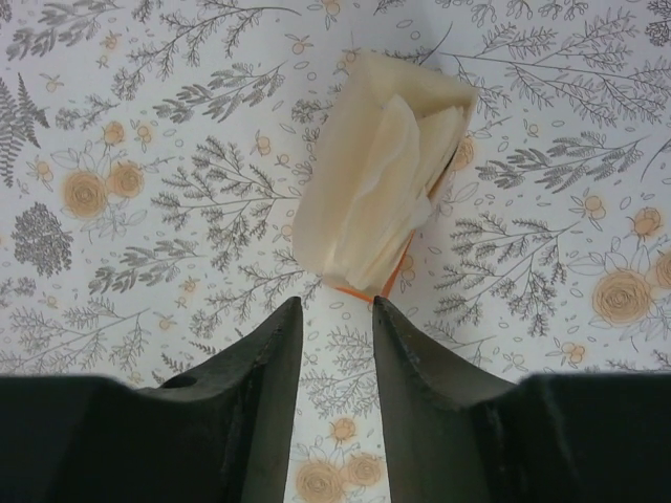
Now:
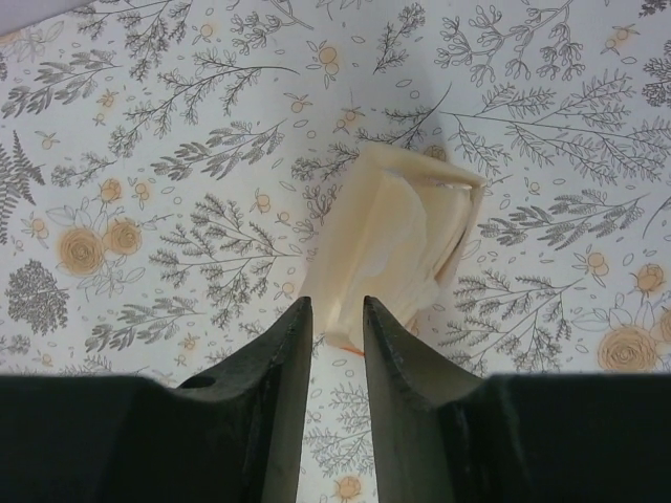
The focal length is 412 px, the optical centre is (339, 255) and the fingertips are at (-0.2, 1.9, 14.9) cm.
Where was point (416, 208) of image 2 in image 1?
[409, 124]
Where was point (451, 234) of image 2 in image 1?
[443, 150]
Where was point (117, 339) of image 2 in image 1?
[120, 281]
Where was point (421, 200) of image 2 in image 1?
[415, 117]
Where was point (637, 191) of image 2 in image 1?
[637, 133]
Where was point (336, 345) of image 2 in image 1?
[332, 286]
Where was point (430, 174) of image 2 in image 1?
[423, 92]
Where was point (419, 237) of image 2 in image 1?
[413, 155]
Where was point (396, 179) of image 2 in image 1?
[390, 96]
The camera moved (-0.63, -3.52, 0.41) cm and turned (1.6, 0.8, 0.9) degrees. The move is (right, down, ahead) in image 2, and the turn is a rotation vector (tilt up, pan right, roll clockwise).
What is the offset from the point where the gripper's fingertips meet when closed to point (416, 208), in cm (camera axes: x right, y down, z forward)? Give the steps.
Same point in image 1: (409, 124)
Lens distortion: small
Without the rotation = (409, 124) rotated by (-1.6, -0.8, -0.9) degrees = (401, 136)
Disparity in y = 136 - 208 = -72 px
Pixels from centre = 136 - 255 = -119 px
Depth = (focal length * move down - pixels from centre * move ahead) / disparity = (412 * (-3.52) - (-119) * 0.41) / (-72) = (-1450.24 - (-48.79)) / (-72) = -1401.45 / (-72) = 19.5 cm
Right of the camera = (x - centre x) * depth / focal length = (416 - 339) * 19.5 / 412 = 3.6 cm
Down from the camera = (y - centre y) * depth / focal length = (208 - 255) * 19.5 / 412 = -2.2 cm
From the fingertips = (right, down, depth) - fingertips = (3.6, -2.2, 19.5) - (-0.2, 1.9, 14.9) = (3.8, -4.1, 4.6) cm
Would the fingertips close on that exact spot? no
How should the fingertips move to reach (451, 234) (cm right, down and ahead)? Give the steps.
Same point in image 1: (443, 150)
Lens distortion: small
Without the rotation = (443, 150) rotated by (-1.6, -0.8, -0.9) degrees = (435, 161)
Disparity in y = 161 - 234 = -73 px
Pixels from centre = 161 - 255 = -94 px
Depth = (focal length * move down - pixels from centre * move ahead) / disparity = (412 * (-3.52) - (-94) * 0.41) / (-73) = (-1450.24 - (-38.54)) / (-73) = -1411.7 / (-73) = 19.3 cm
Right of the camera = (x - centre x) * depth / focal length = (451 - 339) * 19.3 / 412 = 5.2 cm
Down from the camera = (y - centre y) * depth / focal length = (234 - 255) * 19.3 / 412 = -1.0 cm
From the fingertips = (right, down, depth) - fingertips = (5.2, -1.0, 19.3) - (-0.2, 1.9, 14.9) = (5.4, -2.9, 4.4) cm
Would the fingertips close on that exact spot? no
